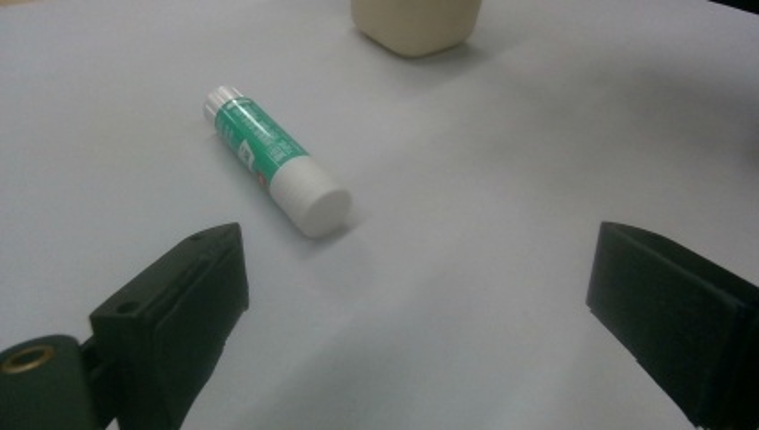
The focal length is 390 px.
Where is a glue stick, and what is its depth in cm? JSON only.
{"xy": [308, 196], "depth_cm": 15.7}
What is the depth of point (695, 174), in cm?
22.8
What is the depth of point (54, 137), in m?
0.200
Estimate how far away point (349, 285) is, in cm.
15.7
